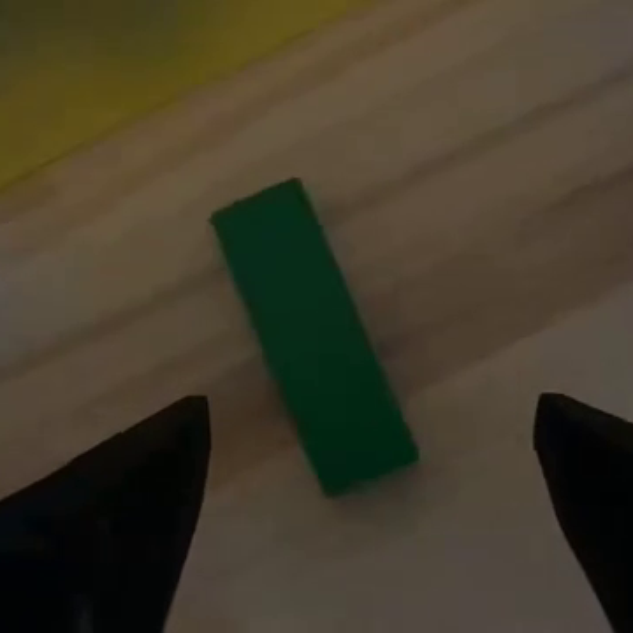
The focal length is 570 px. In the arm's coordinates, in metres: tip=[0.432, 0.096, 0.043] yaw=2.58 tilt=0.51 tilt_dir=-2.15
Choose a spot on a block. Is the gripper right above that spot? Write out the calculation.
Block: at (313, 334)
Spot straight below the gripper: (363, 419)
Error right in the picture ≈ -0.012 m
Error up in the picture ≈ 0.021 m
Picture right, in the arm's axes = (cos(yaw), sin(yaw)) = (cos(2.58), sin(2.58)) = (-0.846, 0.533)
Picture up, in the arm's axes = (-sin(yaw), cos(yaw)) = (-0.533, -0.846)
Move = error right × picture right + error up × picture up = -0.012 × (-0.846, 0.533) + 0.021 × (-0.533, -0.846) = (-0.001, -0.024) m
Goal = tip + move = (0.432, 0.096) + (-0.001, -0.024) = (0.431, 0.072) m
Distance to move = √((-0.001)² + (-0.024)²) = 0.024 m
Lined up (within 0.02 m)? 0.024 ≥ 0.02, so no
